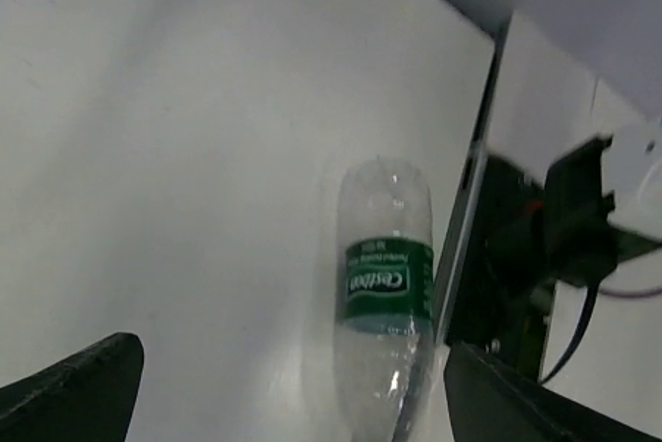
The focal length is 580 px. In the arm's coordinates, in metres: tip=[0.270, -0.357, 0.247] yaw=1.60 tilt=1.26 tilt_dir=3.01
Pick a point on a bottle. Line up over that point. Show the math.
Bottle: pixel (383, 331)
Where the gripper would land: (131, 430)
Gap right in the image ≈ 0.156 m
Gap up in the image ≈ 0.072 m
Image right, in the arm's axes = (cos(yaw), sin(yaw)) = (cos(1.60), sin(1.60)) = (-0.029, 1.000)
Image up, in the arm's axes = (-sin(yaw), cos(yaw)) = (-1.000, -0.029)
Move = gap right * image right + gap up * image up = 0.156 * (-0.029, 1.000) + 0.072 * (-1.000, -0.029) = (-0.077, 0.154) m
New position = tip + move = (0.270, -0.357) + (-0.077, 0.154) = (0.193, -0.203) m
Length of the move = sqrt((-0.077)^2 + 0.154^2) = 0.172 m
Already lined up (within 0.02 m)? 0.172 >= 0.02, so no
